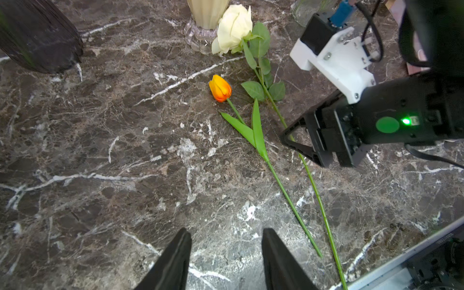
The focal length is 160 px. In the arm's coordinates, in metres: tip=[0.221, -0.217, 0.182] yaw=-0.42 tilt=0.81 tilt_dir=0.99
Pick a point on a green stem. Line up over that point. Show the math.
Green stem: pixel (297, 214)
Where the gripper would land: (209, 215)
Error right in the picture ≈ 0.148 m
Error up in the picture ≈ -0.002 m
Picture right, in the arm's axes = (cos(yaw), sin(yaw)) = (cos(-0.42), sin(-0.42)) = (0.913, -0.408)
Picture up, in the arm's axes = (-sin(yaw), cos(yaw)) = (0.408, 0.913)
Move = error right * picture right + error up * picture up = 0.148 * (0.913, -0.408) + (-0.002) * (0.408, 0.913) = (0.134, -0.062) m
Target = tip + move = (0.221, -0.217) + (0.134, -0.062) = (0.355, -0.279) m
Length of the move = sqrt(0.134^2 + (-0.062)^2) = 0.148 m
Lined up before the move (within 0.02 m)? 0.148 >= 0.02, so no
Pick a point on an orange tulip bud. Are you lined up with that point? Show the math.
Orange tulip bud: pixel (221, 90)
Where the gripper would land: (209, 215)
Error right in the picture ≈ 0.013 m
Error up in the picture ≈ 0.192 m
Picture right, in the arm's axes = (cos(yaw), sin(yaw)) = (cos(-0.42), sin(-0.42)) = (0.913, -0.408)
Picture up, in the arm's axes = (-sin(yaw), cos(yaw)) = (0.408, 0.913)
Move = error right * picture right + error up * picture up = 0.013 * (0.913, -0.408) + 0.192 * (0.408, 0.913) = (0.090, 0.170) m
Target = tip + move = (0.221, -0.217) + (0.090, 0.170) = (0.311, -0.047) m
Length of the move = sqrt(0.090^2 + 0.170^2) = 0.192 m
Lined up (within 0.02 m)? 0.192 >= 0.02, so no
